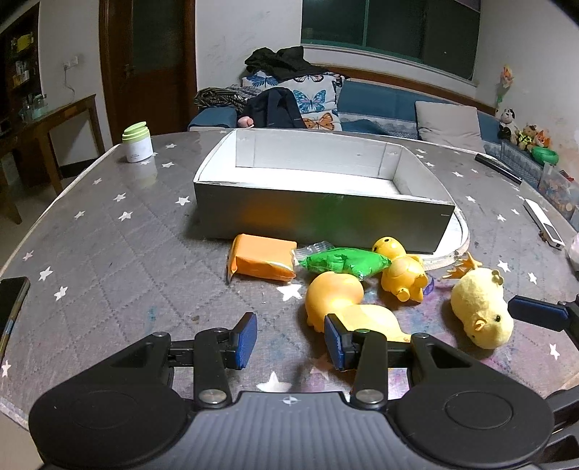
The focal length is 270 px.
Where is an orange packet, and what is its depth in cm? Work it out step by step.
Pixel: (262, 260)
Edge pixels: (228, 257), (293, 260)
Span in pixels = sqrt((293 - 228)**2 + (260 - 257)**2) = 65 px
Real span ~ 6.0 cm
Distance from the camera = focal length * real span / span in pixels = 270 * 6.0 / 65 = 24.9 cm
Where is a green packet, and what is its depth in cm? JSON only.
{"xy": [342, 262], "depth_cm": 22.3}
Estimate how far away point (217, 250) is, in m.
0.283
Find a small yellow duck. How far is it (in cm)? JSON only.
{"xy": [399, 269], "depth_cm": 22.3}
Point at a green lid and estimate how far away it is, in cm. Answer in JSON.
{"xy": [135, 132], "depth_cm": 44.2}
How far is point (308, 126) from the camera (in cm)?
149.8
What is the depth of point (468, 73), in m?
2.036
